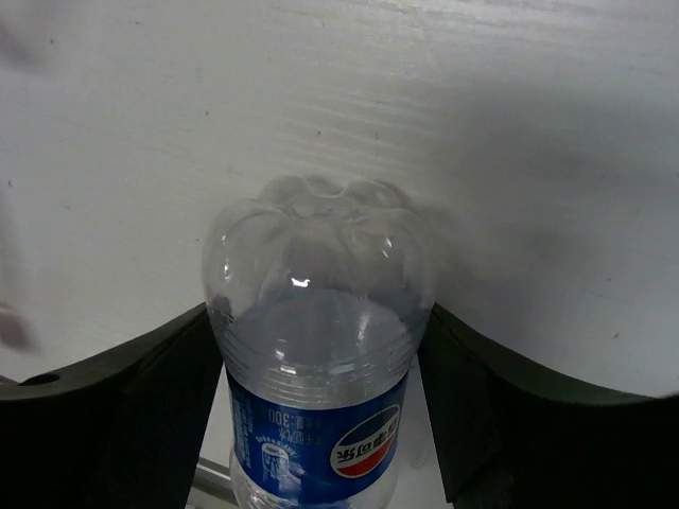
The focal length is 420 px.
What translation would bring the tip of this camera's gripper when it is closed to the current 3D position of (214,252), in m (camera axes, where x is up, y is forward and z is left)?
(0.020, 0.016, 0.044)

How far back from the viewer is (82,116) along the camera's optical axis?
159 millimetres

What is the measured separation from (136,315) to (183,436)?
105mm

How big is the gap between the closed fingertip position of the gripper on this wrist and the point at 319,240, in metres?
0.039

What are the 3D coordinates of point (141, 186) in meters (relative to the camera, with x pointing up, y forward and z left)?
(0.030, 0.164, 0.079)

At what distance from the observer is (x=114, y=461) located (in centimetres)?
7.6

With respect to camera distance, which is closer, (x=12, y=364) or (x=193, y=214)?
(x=193, y=214)

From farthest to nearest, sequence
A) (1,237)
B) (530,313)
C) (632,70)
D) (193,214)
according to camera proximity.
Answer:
(1,237) → (193,214) → (530,313) → (632,70)

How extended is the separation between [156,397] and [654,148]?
0.140m

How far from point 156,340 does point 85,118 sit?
0.109 metres

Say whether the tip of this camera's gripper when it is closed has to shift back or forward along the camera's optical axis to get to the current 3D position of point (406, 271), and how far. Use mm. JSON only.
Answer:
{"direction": "back", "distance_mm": 20}

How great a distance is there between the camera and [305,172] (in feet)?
0.465

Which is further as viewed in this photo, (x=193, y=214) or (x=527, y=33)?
(x=193, y=214)

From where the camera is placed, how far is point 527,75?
0.366 ft

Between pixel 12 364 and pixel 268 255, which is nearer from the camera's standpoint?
pixel 268 255

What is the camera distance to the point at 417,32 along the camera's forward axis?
0.115m

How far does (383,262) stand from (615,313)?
0.077 m

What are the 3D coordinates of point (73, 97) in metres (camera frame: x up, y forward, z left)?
(0.063, 0.157, 0.102)

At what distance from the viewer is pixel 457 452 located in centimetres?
10.0

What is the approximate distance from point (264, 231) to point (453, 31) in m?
0.076

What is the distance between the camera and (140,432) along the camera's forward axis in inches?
3.37

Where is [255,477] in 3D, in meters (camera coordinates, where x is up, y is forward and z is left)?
(-0.066, 0.126, 0.026)

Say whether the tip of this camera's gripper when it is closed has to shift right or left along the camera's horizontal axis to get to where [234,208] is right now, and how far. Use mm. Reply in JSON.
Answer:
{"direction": "left", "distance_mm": 33}

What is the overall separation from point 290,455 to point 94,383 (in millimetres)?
61

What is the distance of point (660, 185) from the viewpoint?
11.3cm

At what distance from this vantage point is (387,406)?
4.62 inches

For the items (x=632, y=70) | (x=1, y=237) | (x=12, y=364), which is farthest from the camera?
(x=12, y=364)
